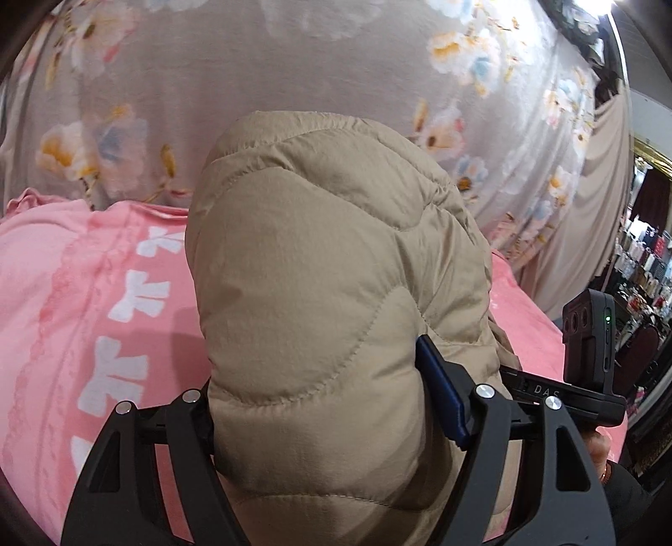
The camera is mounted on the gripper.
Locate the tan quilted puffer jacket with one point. (319,294)
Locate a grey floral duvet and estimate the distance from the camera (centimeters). (336,84), 38.7 cm
